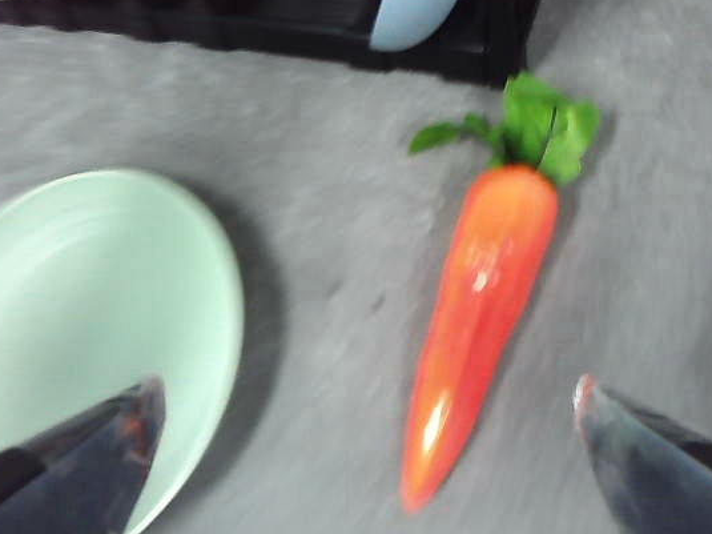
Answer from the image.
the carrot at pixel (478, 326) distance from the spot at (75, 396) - 21 centimeters
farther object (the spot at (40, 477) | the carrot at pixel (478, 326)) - the carrot at pixel (478, 326)
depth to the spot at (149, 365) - 31 centimeters
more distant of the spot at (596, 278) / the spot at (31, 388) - the spot at (31, 388)
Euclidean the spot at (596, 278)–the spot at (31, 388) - 29 centimeters
